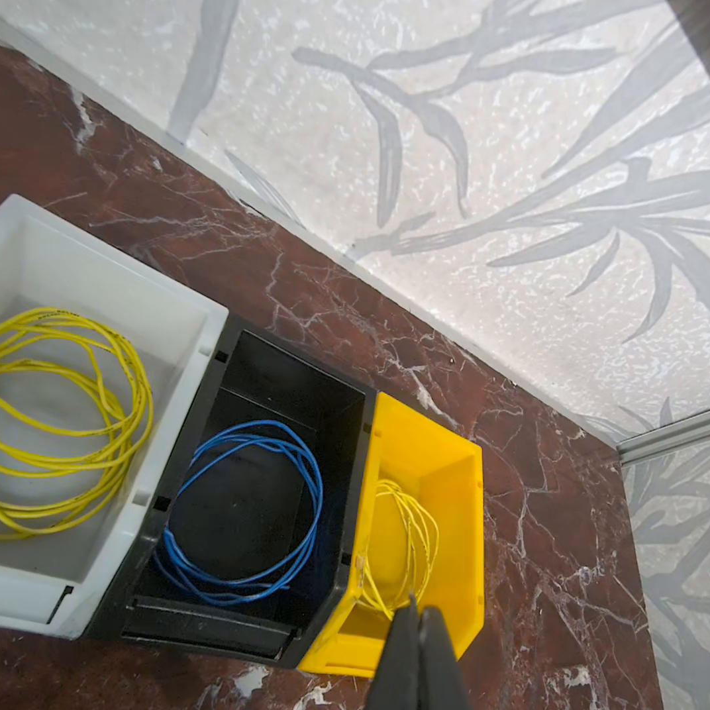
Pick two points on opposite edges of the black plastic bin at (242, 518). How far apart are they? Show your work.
Real span ≈ 12.2 cm
Edges: (161, 476), (349, 562)
Span in pixels = √((349 − 161)² + (562 − 476)²) = 207 px
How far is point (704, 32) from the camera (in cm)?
34.9
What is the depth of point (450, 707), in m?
0.067
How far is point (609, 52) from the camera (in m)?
0.365
